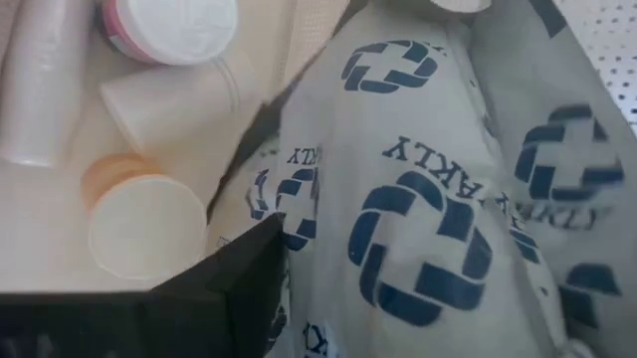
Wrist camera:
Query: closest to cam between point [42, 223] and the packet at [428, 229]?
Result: the packet at [428, 229]
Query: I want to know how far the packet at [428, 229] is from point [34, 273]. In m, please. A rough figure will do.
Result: ~0.19 metres
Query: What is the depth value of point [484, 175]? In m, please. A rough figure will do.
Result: ~0.08 metres
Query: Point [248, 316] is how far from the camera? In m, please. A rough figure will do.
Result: ~0.07 metres
